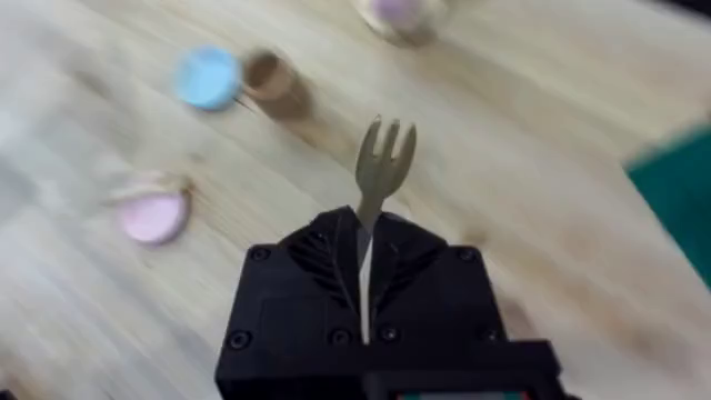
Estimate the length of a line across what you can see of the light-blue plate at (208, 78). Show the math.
Physical size ≈ 7.8 cm
Opposite edges: (200, 108), (219, 49)
Size in the image = √((219 − 200)² + (108 − 49)²) = 62 px
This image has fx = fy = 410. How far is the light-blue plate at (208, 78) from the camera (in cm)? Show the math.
Distance = focal length × physical size ÷ size in the image = 410 × 7.8 ÷ 62 = 51.6 cm
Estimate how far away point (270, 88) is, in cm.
41.9
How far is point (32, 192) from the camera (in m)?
0.51
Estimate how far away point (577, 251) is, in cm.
38.1
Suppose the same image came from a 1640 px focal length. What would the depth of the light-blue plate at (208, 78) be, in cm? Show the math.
Distance = focal length × physical size ÷ size in the image = 1640 × 7.8 ÷ 62 = 206.3 cm
